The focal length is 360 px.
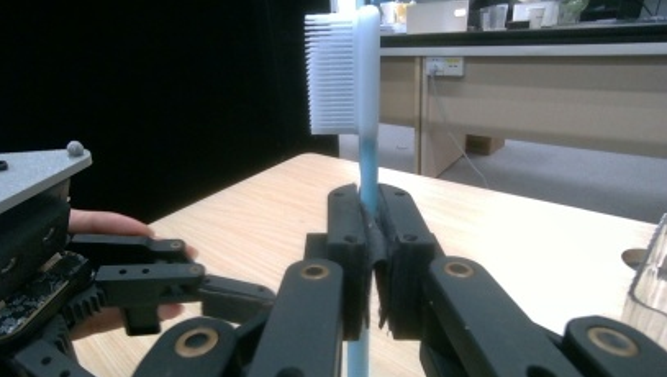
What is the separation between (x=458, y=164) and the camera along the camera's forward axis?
6.934 ft

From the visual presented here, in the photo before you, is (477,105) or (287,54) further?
(477,105)

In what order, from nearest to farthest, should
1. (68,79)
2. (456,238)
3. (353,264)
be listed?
(353,264), (456,238), (68,79)

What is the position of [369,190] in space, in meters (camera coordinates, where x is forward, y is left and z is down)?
(0.101, -0.010, 0.001)

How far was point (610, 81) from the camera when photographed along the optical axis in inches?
48.92

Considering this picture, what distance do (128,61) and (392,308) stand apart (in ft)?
4.253

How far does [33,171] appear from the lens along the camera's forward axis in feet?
0.475

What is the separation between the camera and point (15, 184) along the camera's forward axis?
135mm

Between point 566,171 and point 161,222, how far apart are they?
2.106m

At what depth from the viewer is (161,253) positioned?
188 mm

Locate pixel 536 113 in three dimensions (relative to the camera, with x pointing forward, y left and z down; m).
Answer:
(1.431, -0.821, -0.301)

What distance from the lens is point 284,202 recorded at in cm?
52.6

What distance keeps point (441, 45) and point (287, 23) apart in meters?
0.616

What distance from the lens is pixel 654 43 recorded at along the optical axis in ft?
2.758

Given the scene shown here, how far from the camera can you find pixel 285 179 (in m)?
0.596

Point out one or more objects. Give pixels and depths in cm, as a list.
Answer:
- handle [367, 163]: 9.8 cm

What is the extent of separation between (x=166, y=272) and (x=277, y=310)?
5.39 inches

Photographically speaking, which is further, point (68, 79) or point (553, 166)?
point (553, 166)
